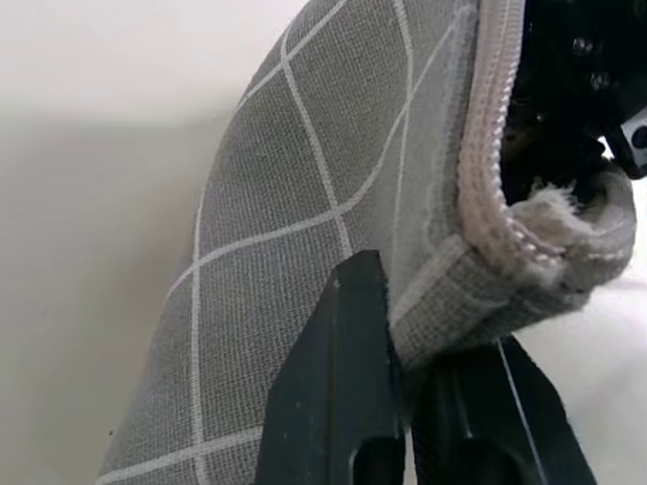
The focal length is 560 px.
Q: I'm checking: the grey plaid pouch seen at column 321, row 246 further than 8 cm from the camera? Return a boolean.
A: true
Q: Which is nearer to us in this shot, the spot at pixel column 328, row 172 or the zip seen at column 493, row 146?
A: the zip seen at column 493, row 146
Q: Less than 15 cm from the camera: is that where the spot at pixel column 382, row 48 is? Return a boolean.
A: true
